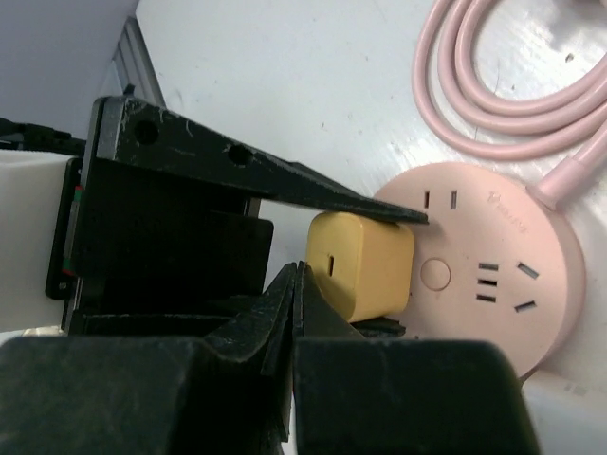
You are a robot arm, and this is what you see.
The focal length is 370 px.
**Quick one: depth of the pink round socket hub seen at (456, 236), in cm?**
around 15.8 centimeters

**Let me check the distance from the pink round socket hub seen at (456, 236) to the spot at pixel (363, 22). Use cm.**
around 15.6 centimeters

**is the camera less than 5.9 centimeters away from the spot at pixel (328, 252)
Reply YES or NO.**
NO

